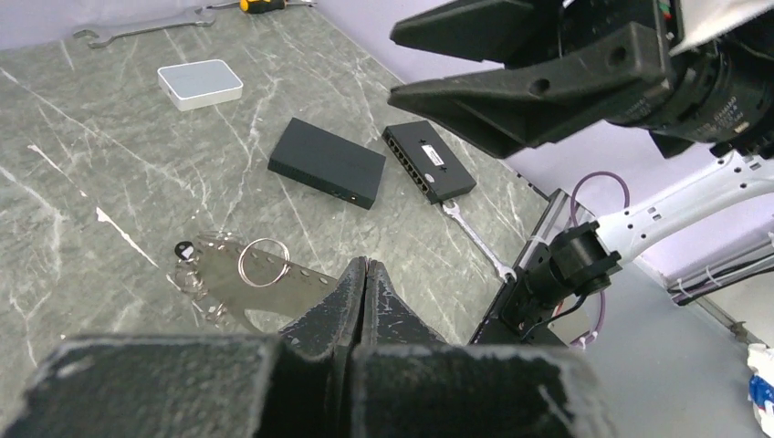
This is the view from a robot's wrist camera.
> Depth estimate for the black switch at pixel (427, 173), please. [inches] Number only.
25.8
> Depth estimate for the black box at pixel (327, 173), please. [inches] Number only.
22.3
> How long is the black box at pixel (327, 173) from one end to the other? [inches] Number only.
6.3
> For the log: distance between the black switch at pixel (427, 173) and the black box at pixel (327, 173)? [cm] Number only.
17.7
